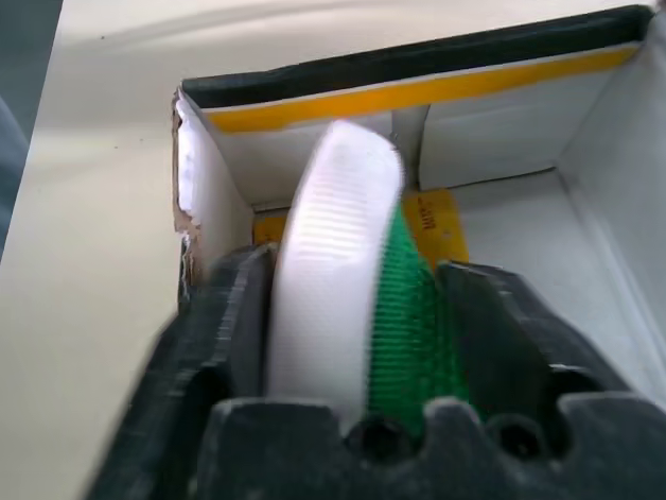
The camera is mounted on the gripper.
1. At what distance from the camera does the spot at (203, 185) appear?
Estimated at 10.4 centimetres.
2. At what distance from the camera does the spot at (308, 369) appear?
Estimated at 7.8 centimetres.
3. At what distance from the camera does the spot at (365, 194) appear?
Estimated at 9.2 centimetres.
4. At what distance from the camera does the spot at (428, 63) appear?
Estimated at 10.3 centimetres.
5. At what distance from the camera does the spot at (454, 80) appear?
Estimated at 10.9 centimetres.
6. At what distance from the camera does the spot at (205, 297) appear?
Estimated at 7.2 centimetres.
